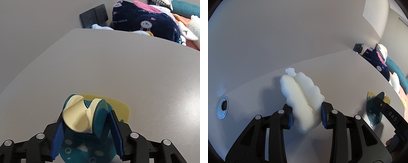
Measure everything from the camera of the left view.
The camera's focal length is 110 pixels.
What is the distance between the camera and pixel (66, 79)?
The camera is 19.0 cm from pixel (66, 79).
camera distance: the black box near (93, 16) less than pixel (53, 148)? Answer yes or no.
no
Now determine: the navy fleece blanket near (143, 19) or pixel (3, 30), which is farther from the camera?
The navy fleece blanket near (143, 19) is more distant.
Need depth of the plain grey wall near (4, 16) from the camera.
Around 15.6 cm.
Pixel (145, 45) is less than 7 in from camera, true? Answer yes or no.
no
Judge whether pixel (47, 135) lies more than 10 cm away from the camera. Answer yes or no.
no
